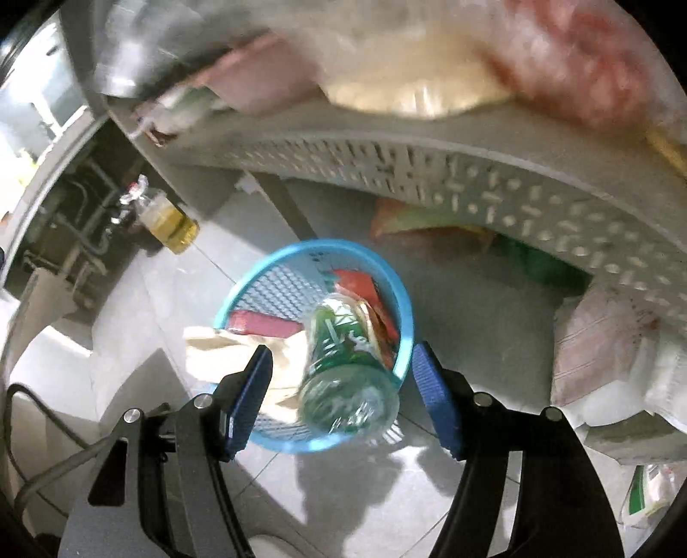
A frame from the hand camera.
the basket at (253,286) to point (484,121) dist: 32 cm.
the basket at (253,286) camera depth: 35 cm.
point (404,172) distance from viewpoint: 15 cm.
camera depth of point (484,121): 11 cm.
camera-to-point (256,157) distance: 27 cm.
